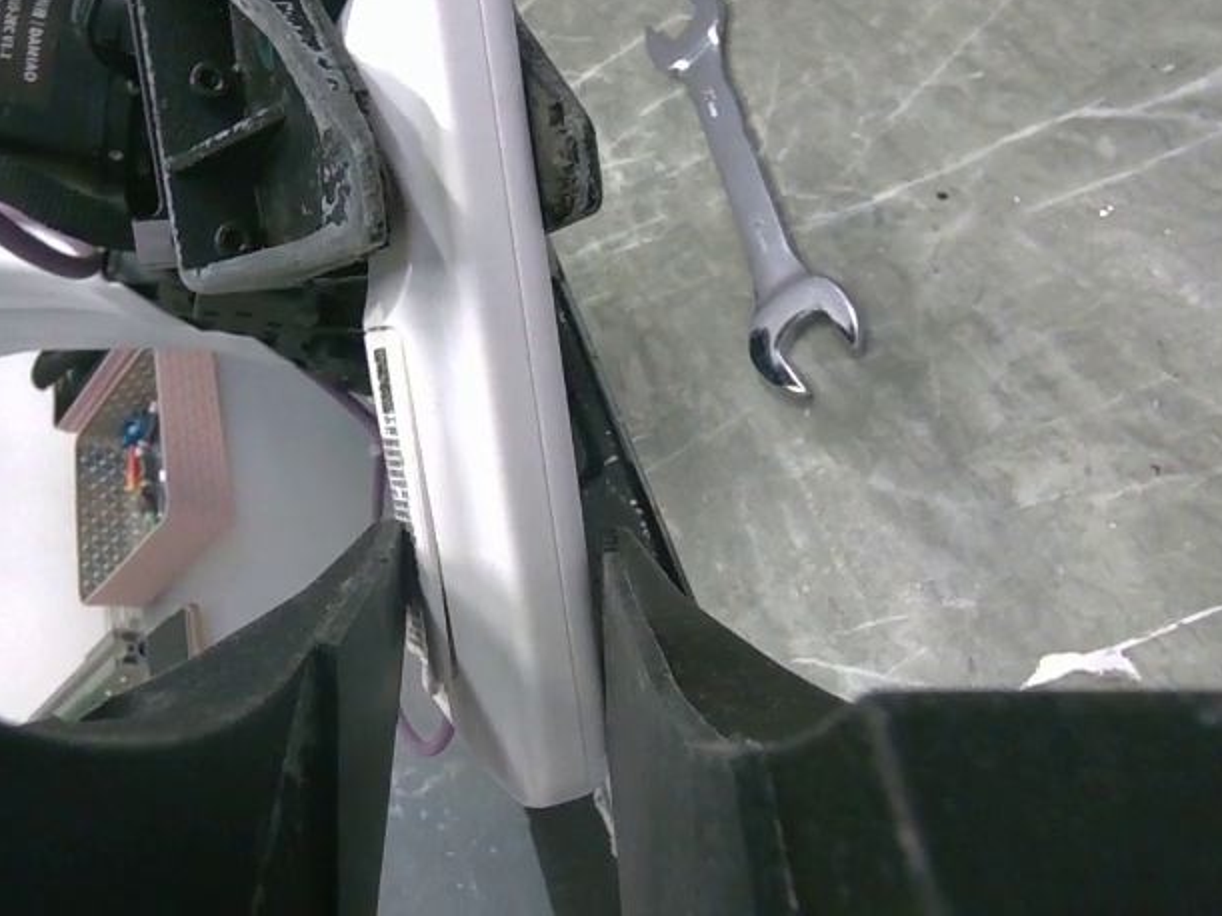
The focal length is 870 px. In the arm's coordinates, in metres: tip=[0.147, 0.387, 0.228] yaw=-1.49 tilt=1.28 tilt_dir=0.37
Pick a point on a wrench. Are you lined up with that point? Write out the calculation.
Wrench: at (797, 295)
Where the gripper would land if lowered vertically: (959, 620)
Gap right in the image ≈ -0.042 m
Gap up in the image ≈ 0.134 m
Image right, in the arm's axes = (cos(yaw), sin(yaw)) = (cos(-1.49), sin(-1.49)) = (0.081, -0.997)
Image up, in the arm's axes = (-sin(yaw), cos(yaw)) = (0.997, 0.081)
Move = gap right × image right + gap up × image up = -0.042 × (0.081, -0.997) + 0.134 × (0.997, 0.081) = (0.130, 0.053) m
New position = tip + move = (0.147, 0.387) + (0.130, 0.053) = (0.277, 0.440) m
Distance to move = √(0.130² + 0.053²) = 0.140 m
Lined up (within 0.02 m)? 0.140 ≥ 0.02, so no
